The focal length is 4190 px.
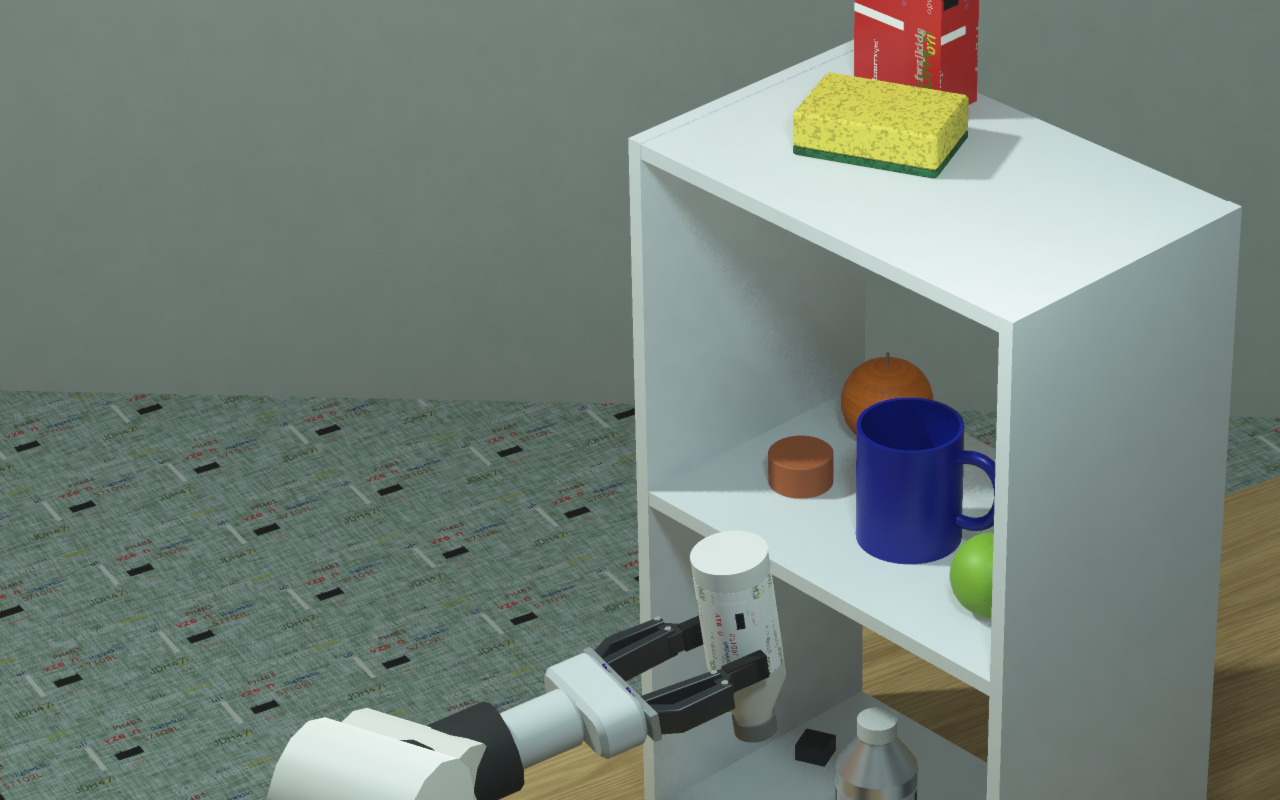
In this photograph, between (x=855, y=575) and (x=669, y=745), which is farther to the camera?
(x=669, y=745)

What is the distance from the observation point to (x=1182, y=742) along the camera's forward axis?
306.5cm

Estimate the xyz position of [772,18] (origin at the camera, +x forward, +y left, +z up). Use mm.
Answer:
(5164, -163, 470)

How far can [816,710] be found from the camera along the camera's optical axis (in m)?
3.356

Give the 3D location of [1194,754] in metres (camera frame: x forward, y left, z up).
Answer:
(3.083, -0.408, -0.261)

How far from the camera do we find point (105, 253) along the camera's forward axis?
5.407 metres

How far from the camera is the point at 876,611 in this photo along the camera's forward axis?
2.965m

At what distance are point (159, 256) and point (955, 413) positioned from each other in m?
2.542

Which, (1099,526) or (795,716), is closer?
(1099,526)

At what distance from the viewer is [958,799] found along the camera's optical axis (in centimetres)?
325.8

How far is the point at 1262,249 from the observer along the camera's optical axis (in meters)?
5.277

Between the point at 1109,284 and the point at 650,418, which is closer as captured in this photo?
the point at 1109,284

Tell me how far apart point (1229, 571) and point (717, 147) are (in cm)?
81.0

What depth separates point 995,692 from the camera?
2886mm

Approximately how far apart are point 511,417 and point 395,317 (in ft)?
0.652

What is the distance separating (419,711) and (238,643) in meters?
0.267

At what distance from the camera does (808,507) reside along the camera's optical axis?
308.6 cm
